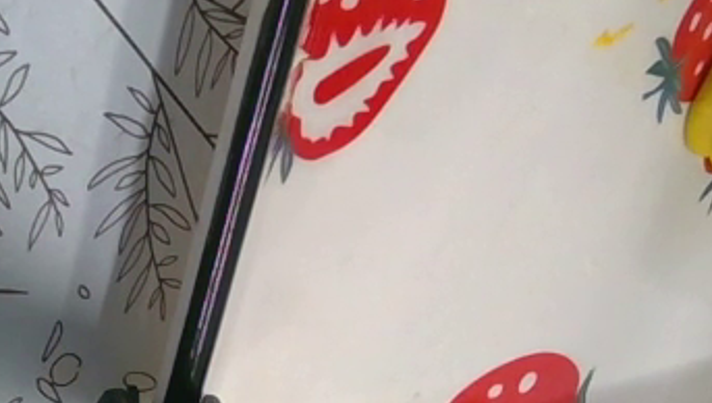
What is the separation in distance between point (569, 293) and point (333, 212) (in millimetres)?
102

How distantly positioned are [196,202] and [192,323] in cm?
2.0

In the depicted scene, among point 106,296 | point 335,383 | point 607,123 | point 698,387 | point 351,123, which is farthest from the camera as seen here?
point 698,387

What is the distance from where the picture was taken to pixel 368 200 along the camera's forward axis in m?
0.170

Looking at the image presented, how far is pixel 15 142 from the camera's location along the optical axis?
115mm

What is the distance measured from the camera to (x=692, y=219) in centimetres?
27.7

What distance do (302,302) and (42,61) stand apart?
7.3 centimetres

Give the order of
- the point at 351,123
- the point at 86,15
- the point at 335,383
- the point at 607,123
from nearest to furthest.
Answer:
the point at 86,15
the point at 351,123
the point at 335,383
the point at 607,123

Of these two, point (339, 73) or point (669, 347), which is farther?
point (669, 347)

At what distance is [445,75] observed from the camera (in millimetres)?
172

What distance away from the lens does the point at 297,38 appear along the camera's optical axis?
0.138 meters

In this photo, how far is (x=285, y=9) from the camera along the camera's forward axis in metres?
0.134

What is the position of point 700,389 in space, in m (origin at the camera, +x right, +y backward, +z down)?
(0.119, -0.341, 0.068)

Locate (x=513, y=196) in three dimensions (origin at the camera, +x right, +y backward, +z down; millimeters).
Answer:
(33, -205, -1)

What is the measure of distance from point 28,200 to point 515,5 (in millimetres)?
100

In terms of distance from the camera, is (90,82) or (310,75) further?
(310,75)

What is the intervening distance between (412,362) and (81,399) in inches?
3.35

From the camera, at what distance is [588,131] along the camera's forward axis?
0.216 metres

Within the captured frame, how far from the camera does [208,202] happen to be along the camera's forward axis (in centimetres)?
14.1

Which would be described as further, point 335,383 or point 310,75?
point 335,383

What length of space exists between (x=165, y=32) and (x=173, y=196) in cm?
2.6

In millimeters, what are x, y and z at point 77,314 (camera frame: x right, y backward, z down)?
(-43, -133, 17)

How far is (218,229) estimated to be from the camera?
139 mm
